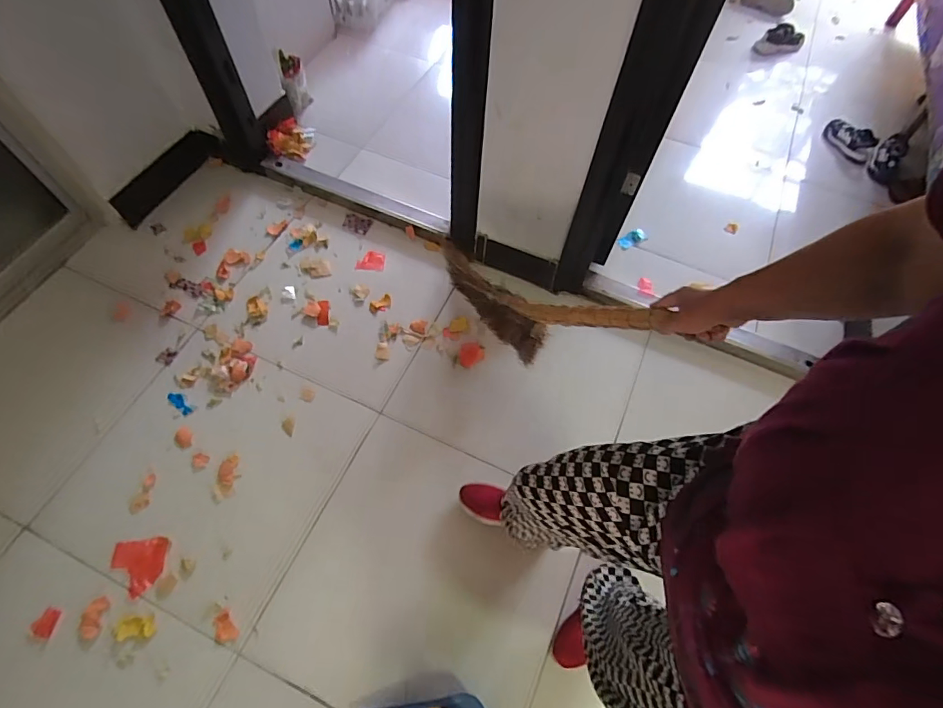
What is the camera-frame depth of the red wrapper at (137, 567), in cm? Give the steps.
Opposite edges: (140, 539), (139, 596)
Physical span across the line of sight ≈ 13.5 cm
Span in the image = sqrt((140 - 139)^2 + (596 - 539)^2) = 57 px
Focal length ≈ 470 px
Distance from the camera = focal length * physical span / span in the image = 470 * 13.5 / 57 = 111.3 cm
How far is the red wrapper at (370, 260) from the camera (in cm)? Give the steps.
Opposite edges: (357, 262), (385, 262)
Physical span across the line of sight ≈ 9.2 cm
Span in the image = 385 - 357 = 28 px
Distance from the camera = focal length * physical span / span in the image = 470 * 9.2 / 28 = 154.4 cm
